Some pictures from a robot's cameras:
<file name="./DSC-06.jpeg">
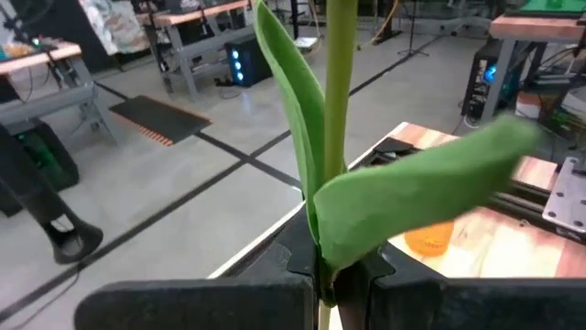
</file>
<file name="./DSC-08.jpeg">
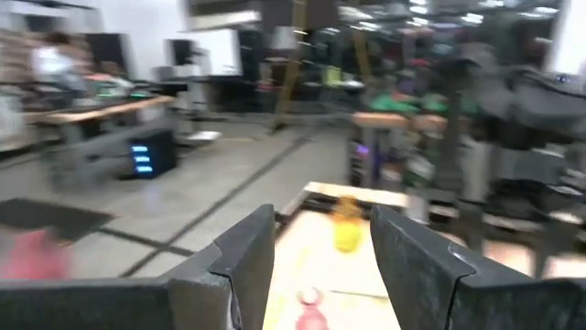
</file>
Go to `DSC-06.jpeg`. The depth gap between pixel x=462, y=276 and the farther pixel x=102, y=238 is 4.3 ft.
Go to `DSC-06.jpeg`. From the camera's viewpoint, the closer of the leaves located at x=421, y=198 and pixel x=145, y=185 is the leaves located at x=421, y=198.
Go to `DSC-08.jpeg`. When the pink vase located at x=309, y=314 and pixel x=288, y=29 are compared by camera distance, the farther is pixel x=288, y=29.
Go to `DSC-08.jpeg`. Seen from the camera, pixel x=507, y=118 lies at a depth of 1.1 ft.
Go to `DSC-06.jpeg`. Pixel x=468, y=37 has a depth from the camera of 13.1 ft.
